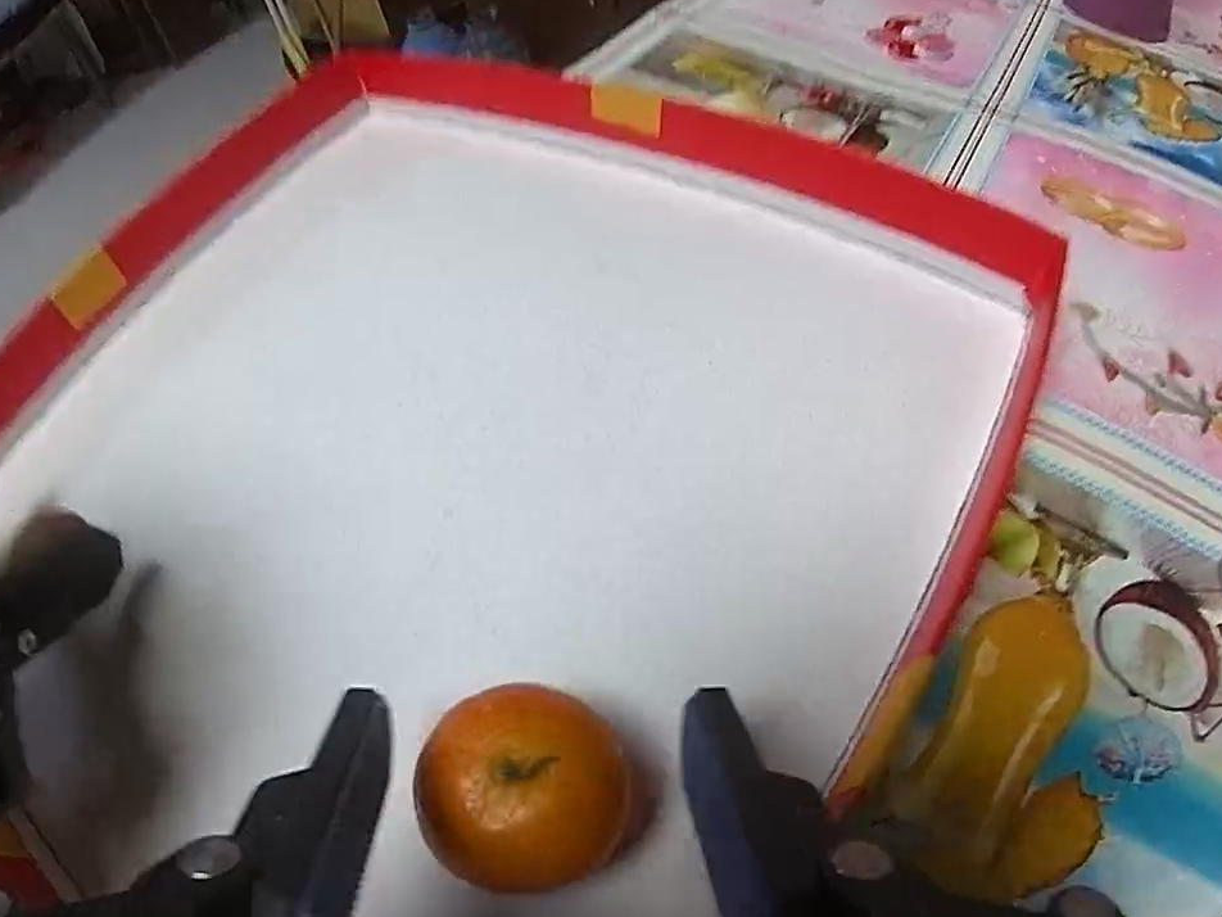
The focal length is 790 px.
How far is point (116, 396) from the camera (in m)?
0.223
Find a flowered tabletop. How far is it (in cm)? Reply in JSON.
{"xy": [1171, 337], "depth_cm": 16.4}
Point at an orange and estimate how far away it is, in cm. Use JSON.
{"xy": [523, 786], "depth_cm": 11.1}
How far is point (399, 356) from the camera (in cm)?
20.3
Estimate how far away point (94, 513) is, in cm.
19.9
